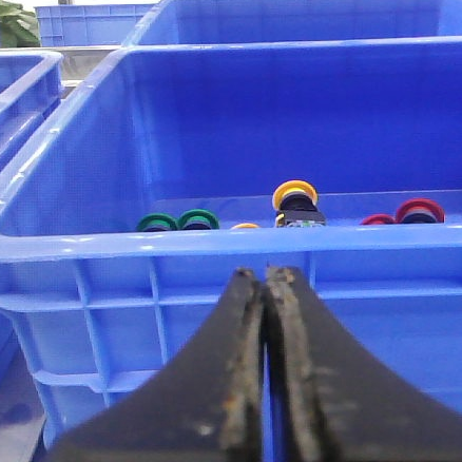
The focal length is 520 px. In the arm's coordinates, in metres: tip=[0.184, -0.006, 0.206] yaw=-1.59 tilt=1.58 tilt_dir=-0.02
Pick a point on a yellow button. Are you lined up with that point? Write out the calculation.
Yellow button: pixel (293, 195)
Going straight down, the gripper lands at: (259, 420)
Offset right in the image ≈ 0.032 m
Offset up in the image ≈ 0.305 m
Image right, in the arm's axes = (cos(yaw), sin(yaw)) = (cos(-1.59), sin(-1.59)) = (-0.019, -1.000)
Image up, in the arm's axes = (-sin(yaw), cos(yaw)) = (1.000, -0.019)
Move = offset right × image right + offset up × image up = 0.032 × (-0.019, -1.000) + 0.305 × (1.000, -0.019) = (0.304, -0.038) m
Goal = tip + move = (0.184, -0.006) + (0.304, -0.038) = (0.488, -0.044) m
Distance to move = √(0.304² + (-0.038)²) = 0.306 m
Lined up (within 0.02 m)? 0.306 ≥ 0.02, so no
